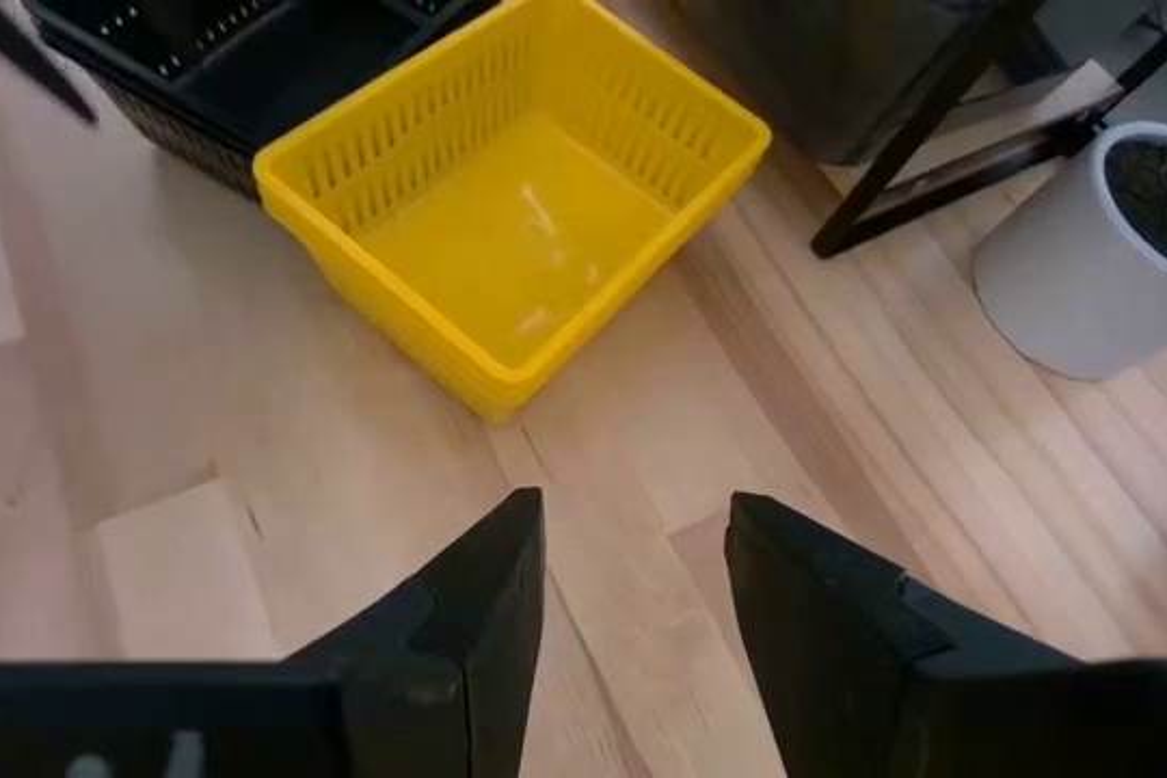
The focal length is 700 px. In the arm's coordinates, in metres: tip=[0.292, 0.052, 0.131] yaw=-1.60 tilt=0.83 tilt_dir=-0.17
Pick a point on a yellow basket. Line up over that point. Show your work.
Yellow basket: at (519, 206)
Where the gripper would land: (544, 639)
Error right in the picture ≈ -0.017 m
Error up in the picture ≈ 0.184 m
Picture right, in the arm's axes = (cos(yaw), sin(yaw)) = (cos(-1.60), sin(-1.60)) = (-0.029, -1.000)
Picture up, in the arm's axes = (-sin(yaw), cos(yaw)) = (1.000, -0.029)
Move = error right × picture right + error up × picture up = -0.017 × (-0.029, -1.000) + 0.184 × (1.000, -0.029) = (0.184, 0.012) m
Target = tip + move = (0.292, 0.052) + (0.184, 0.012) = (0.476, 0.064) m
Length of the move = √(0.184² + 0.012²) = 0.184 m
Lined up before the move (within 0.02 m)? 0.184 ≥ 0.02, so no
